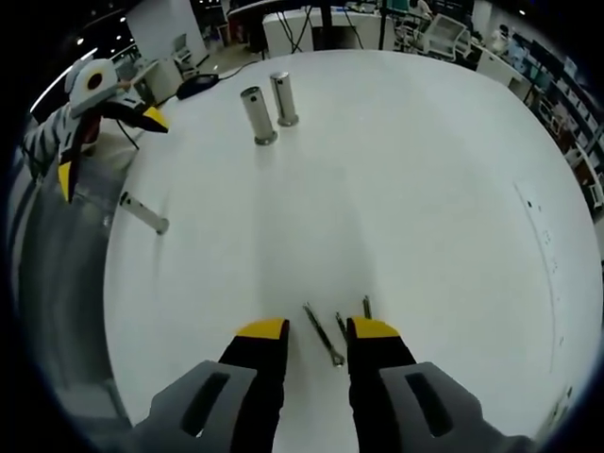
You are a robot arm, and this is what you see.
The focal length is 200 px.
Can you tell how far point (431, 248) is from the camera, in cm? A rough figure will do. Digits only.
14
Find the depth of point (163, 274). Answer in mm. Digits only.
151
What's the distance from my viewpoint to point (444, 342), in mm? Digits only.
110
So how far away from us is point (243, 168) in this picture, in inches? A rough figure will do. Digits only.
7
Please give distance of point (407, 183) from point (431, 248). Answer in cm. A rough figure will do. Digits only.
6
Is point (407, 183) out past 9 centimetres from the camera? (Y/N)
Y.
